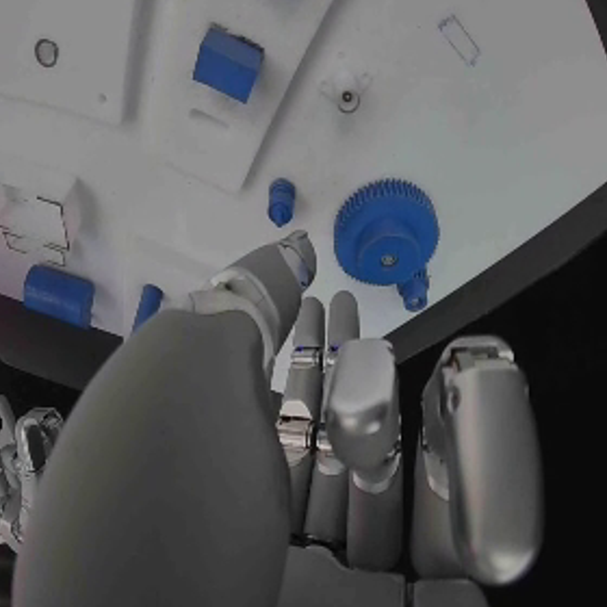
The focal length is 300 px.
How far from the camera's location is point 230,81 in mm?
93

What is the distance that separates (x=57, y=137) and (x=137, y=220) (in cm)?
6.5

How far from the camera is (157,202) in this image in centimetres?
15.9

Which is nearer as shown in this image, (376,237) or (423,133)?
(423,133)

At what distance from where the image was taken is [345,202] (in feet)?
0.51

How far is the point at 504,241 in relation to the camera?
165mm

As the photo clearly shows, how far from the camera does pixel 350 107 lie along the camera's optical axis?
10.8cm

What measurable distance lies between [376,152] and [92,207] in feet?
0.55

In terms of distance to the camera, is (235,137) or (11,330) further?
(11,330)

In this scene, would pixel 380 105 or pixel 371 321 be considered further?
pixel 371 321

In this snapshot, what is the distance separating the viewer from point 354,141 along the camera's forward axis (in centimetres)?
13.3

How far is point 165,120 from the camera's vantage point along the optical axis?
11.9cm

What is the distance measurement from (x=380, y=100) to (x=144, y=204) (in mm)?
135

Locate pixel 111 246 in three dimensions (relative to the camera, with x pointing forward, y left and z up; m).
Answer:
(0.182, 0.134, 0.038)

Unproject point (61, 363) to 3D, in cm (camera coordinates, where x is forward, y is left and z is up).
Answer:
(35.1, 36.9, -6.0)

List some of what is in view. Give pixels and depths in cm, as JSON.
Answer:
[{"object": "blue gear", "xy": [386, 235], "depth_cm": 14.9}]

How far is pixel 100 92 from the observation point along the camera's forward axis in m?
0.10

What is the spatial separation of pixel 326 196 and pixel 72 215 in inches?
5.99
